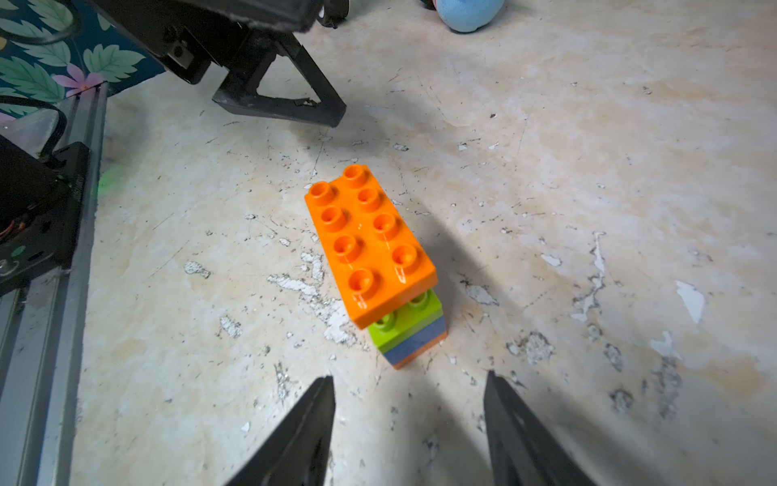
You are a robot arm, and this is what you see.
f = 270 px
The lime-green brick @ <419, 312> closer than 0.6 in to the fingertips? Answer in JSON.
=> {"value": false}
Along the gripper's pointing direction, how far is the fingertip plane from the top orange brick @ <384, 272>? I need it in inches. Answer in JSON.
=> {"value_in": 0.6}
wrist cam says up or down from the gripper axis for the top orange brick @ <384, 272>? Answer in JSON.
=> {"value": "up"}
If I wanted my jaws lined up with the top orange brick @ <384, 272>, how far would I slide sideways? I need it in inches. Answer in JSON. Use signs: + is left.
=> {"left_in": 0.2}
